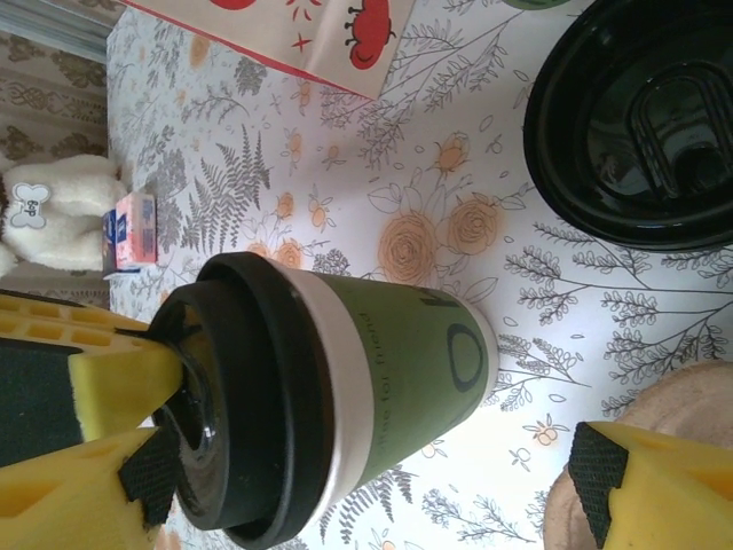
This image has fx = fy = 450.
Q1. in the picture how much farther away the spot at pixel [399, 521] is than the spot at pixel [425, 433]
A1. 8.3 cm.

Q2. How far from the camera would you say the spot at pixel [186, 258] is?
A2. 42.9 cm.

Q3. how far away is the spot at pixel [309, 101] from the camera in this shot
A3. 30.4 cm.

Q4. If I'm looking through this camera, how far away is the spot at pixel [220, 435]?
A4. 11.2 cm.

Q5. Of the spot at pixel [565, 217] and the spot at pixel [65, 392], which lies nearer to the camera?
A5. The spot at pixel [65, 392].

